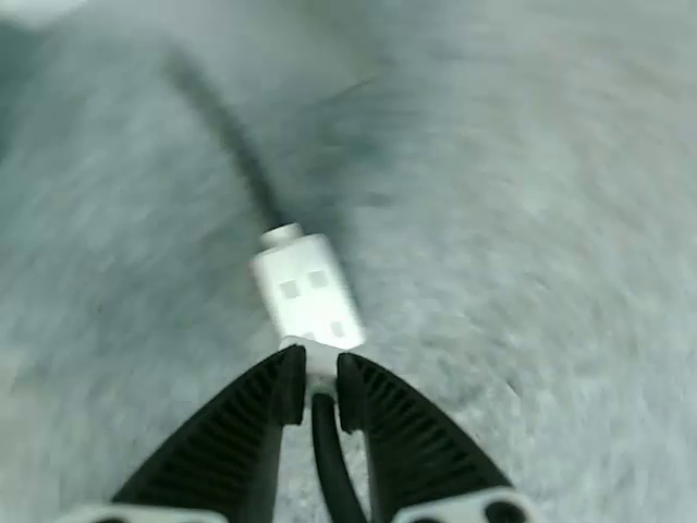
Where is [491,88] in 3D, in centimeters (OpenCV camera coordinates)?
(6.4, -8.6, 24.4)

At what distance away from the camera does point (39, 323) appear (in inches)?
7.46

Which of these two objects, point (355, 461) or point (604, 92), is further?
point (604, 92)

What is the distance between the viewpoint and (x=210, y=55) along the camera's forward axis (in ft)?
0.68

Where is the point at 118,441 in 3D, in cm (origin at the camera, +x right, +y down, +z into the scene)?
(-9.7, 7.2, 19.6)

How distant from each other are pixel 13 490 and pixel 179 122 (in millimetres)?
158

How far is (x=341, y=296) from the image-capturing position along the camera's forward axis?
20.5cm

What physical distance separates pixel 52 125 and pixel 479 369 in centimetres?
21.2

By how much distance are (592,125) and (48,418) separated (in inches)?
11.19

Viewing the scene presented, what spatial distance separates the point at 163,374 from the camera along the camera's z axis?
202mm

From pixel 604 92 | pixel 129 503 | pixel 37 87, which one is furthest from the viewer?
pixel 604 92

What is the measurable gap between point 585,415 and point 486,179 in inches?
5.21

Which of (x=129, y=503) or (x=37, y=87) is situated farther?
(x=37, y=87)

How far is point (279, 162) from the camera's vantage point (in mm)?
214

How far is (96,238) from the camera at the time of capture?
0.643 ft

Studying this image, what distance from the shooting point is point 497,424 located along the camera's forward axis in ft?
0.79

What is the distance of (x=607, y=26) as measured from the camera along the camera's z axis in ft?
0.87

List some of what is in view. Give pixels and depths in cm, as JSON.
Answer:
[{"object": "white plug", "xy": [307, 293], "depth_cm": 20.1}]
